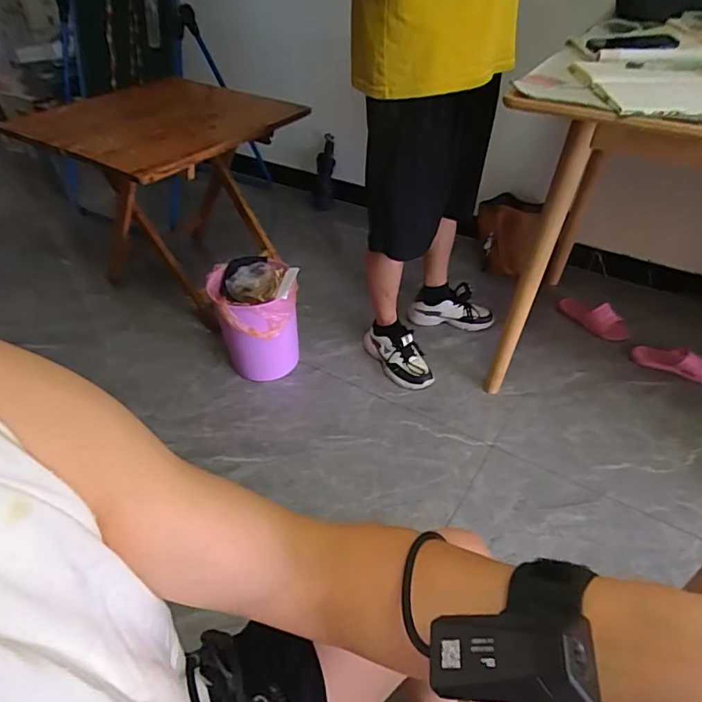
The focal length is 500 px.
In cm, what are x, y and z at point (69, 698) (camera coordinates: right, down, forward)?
(-10.6, 13.1, 18.6)

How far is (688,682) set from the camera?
7.16 inches

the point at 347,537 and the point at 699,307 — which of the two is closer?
the point at 347,537

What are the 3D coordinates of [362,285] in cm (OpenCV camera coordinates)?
(4.1, -21.7, 167.5)

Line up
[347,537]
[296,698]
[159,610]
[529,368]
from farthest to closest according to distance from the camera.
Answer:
[529,368]
[296,698]
[347,537]
[159,610]

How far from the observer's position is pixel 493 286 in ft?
5.41

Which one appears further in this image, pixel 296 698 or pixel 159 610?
pixel 296 698

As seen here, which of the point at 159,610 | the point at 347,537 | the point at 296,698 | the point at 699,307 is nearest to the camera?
the point at 159,610

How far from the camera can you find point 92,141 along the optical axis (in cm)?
130.9

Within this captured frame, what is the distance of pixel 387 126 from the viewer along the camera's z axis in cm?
104.2

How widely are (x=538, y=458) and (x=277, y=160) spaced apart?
154.6 cm

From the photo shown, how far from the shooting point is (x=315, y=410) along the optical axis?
129.1cm

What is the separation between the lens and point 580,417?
4.107 feet

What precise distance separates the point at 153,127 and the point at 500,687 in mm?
1408

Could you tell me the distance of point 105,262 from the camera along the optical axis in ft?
6.81

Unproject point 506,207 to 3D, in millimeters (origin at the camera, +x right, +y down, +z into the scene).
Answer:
(508, -465, 1624)

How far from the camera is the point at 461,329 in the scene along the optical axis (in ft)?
5.02

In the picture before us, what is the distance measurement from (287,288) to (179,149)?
15.63 inches

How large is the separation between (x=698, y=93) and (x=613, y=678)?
0.91 meters

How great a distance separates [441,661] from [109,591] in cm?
15.2

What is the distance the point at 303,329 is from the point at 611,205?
1.00 metres

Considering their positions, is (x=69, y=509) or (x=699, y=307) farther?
(x=699, y=307)

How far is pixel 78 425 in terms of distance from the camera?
22.3 centimetres
